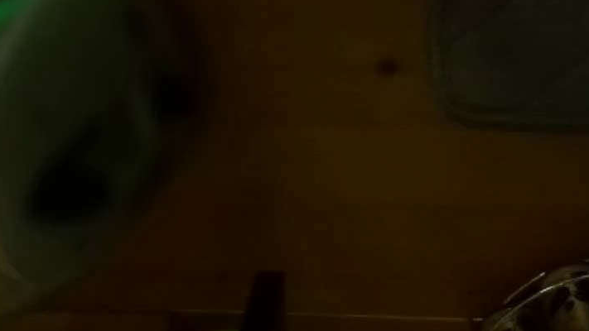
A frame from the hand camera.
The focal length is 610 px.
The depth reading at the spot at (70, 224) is 23 cm.
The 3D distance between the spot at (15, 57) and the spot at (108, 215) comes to 7 cm.
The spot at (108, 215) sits 26 cm from the camera.
